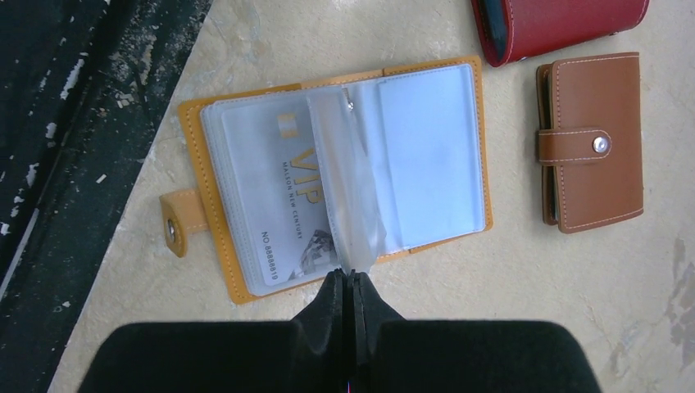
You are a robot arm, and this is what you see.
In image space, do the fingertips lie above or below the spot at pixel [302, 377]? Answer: Above
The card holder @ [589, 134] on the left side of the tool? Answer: Nope
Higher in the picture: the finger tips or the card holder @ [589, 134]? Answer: The card holder @ [589, 134]
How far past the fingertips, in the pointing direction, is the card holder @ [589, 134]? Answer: Approx. 9 cm
